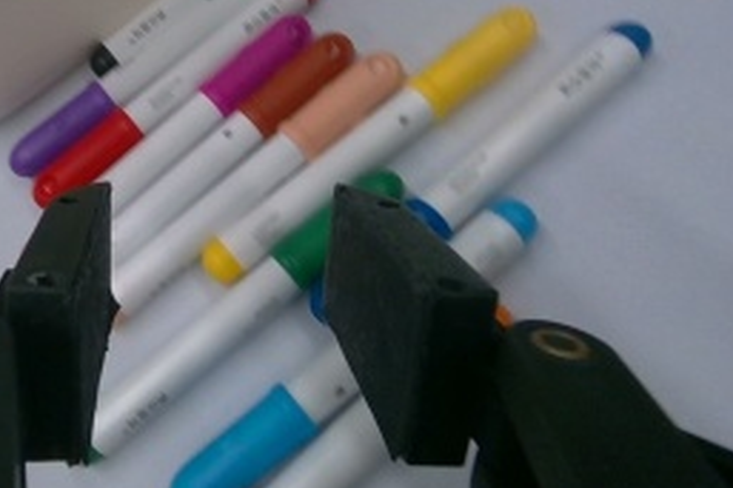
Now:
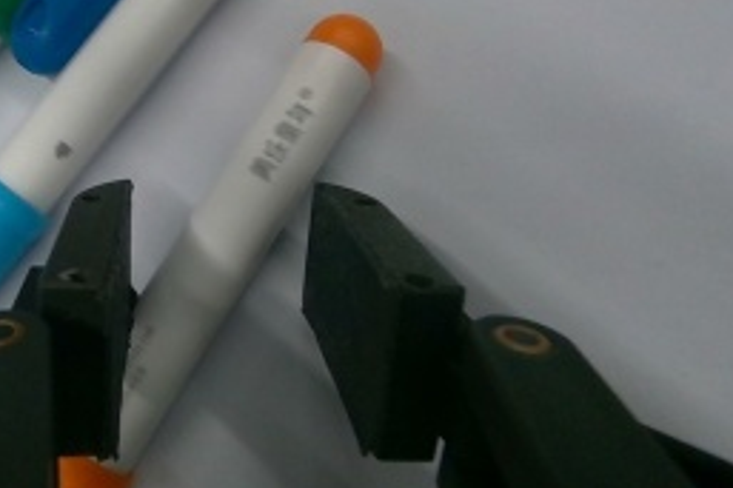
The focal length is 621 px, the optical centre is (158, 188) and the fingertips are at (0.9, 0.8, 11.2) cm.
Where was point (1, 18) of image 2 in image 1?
[306, 281]
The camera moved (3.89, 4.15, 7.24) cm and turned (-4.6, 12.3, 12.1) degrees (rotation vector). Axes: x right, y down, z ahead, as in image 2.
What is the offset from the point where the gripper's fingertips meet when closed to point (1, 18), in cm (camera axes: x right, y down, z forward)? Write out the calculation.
Match in image 1: (306, 281)
Lens distortion: small
Corrected for the turn = (306, 281) rotated by (4.6, -12.3, -12.1) degrees = (181, 211)
Parallax in y = 211 - 18 = 193 px
Pixels from centre = 211 - 188 = 23 px
Depth = (focal length * move down - pixels from centre * move ahead) / parallax = (621 * 4.15 - 23 * 7.24) / 193 = (2577.15 - 166.52) / 193 = 2410.63 / 193 = 12.5 cm
Right of the camera = (x - centre x) * depth / focal length = (1 - 158) * 12.5 / 621 = -3.2 cm
Down from the camera = (y - centre y) * depth / focal length = (18 - 188) * 12.5 / 621 = -3.4 cm
From the fingertips = (right, down, depth) - fingertips = (-3.2, -3.4, 12.5) - (0.9, 0.8, 11.2) = (-4.1, -4.2, 1.3) cm
Between the fingers? no
